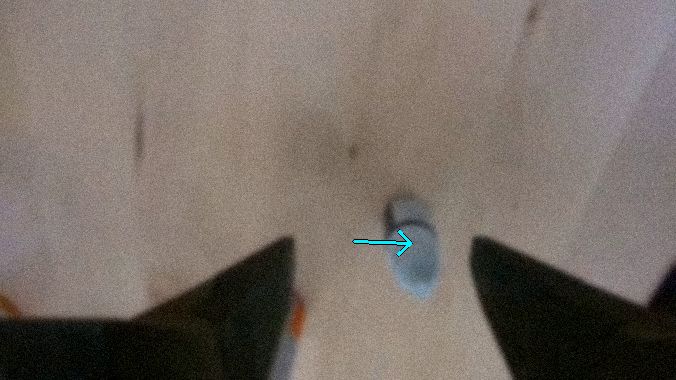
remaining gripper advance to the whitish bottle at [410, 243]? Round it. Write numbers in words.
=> one centimetre
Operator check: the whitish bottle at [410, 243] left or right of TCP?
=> right
